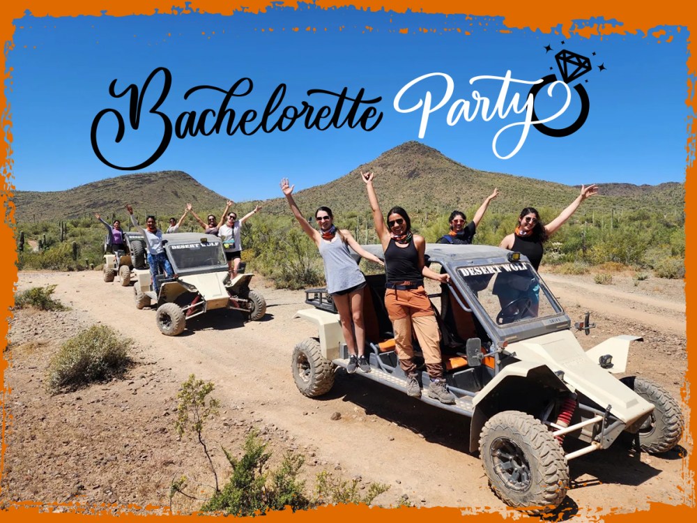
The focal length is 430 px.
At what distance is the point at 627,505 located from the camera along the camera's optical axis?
10.8ft

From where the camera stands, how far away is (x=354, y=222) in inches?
1467

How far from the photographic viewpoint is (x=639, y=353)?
6844mm

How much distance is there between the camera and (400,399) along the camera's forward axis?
5.46m

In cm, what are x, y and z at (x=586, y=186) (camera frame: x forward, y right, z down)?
(546, 300, -94)

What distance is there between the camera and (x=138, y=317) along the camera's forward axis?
1000 cm

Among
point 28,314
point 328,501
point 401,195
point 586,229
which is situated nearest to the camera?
point 328,501

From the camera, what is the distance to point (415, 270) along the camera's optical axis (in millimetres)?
4262

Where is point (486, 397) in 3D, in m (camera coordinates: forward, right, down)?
(3.73, 1.19, 1.17)

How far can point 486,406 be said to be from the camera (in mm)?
3777

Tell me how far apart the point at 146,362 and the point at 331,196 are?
217 feet

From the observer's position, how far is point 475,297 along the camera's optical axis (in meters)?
4.16

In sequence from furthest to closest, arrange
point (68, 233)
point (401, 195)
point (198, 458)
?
point (401, 195)
point (68, 233)
point (198, 458)

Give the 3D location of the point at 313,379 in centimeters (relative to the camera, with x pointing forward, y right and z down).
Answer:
(536, -43, 145)

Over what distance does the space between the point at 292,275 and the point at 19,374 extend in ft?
27.1

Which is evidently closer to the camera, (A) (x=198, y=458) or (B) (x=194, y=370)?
(A) (x=198, y=458)

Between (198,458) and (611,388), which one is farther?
(198,458)

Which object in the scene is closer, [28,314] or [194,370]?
[194,370]

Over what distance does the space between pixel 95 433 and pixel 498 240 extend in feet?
64.7

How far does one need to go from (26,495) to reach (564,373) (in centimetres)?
457

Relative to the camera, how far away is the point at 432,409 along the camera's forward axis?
5145 millimetres

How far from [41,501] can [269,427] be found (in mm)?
2083

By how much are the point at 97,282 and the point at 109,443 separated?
1290cm
